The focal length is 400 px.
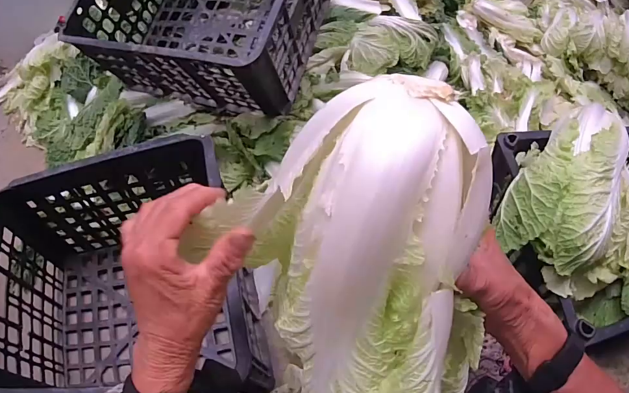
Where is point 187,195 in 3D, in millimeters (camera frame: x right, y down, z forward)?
(-85, 0, 258)

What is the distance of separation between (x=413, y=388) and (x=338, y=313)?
0.062 meters

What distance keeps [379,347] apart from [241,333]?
9.55 inches

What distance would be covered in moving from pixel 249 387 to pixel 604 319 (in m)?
0.580

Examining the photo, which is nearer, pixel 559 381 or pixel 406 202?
pixel 406 202

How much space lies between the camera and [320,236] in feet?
0.676

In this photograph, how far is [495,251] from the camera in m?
0.258

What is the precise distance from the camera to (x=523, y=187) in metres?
0.422

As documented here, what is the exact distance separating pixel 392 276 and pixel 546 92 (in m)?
0.950

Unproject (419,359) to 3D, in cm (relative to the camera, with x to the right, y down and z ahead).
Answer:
(5.7, 9.0, 20.1)

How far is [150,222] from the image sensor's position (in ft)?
0.809

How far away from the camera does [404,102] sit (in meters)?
0.189

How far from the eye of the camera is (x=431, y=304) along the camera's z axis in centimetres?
19.7

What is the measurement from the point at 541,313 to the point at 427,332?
121mm

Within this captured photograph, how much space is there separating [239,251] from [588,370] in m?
0.280

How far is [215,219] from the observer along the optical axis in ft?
0.849

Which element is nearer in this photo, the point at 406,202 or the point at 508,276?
the point at 406,202

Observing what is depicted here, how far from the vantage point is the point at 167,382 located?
0.236 meters

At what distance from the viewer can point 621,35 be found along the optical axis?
2.726 feet

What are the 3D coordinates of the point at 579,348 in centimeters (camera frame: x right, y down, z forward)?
(20.2, 11.9, 24.3)
